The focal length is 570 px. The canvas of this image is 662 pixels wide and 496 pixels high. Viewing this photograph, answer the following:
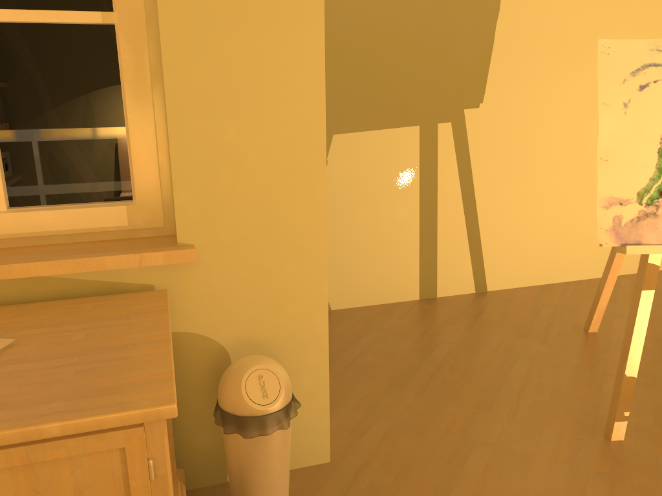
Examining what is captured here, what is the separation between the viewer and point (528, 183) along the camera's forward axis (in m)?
3.63

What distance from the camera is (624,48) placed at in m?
1.99

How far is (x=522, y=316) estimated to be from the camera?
332cm

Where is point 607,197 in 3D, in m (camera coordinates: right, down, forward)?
(0.97, -0.18, 2.01)

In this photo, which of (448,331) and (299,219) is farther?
(448,331)

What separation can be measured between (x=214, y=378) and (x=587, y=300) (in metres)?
2.62

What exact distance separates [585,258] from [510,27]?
1628 millimetres

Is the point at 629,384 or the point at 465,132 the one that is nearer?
the point at 629,384

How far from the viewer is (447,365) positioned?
2.75 metres

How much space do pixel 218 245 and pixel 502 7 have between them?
2458 millimetres

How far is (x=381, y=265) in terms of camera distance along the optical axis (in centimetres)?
347

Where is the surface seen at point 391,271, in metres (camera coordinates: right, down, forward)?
(0.37, 0.14, 3.50)

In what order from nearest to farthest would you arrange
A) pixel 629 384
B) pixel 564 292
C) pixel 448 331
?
pixel 629 384
pixel 448 331
pixel 564 292

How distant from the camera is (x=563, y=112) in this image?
357 cm

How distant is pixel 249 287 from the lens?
5.87ft

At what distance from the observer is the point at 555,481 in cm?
193

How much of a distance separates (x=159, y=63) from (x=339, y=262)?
6.22ft

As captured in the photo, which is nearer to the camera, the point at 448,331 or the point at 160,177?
the point at 160,177

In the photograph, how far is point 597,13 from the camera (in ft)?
11.4

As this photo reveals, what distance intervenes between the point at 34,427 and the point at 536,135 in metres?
3.28

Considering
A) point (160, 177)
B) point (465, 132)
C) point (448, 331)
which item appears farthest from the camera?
point (465, 132)

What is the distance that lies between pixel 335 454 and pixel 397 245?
163 cm

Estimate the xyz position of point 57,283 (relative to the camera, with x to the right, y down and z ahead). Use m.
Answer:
(-0.77, 0.10, 1.62)
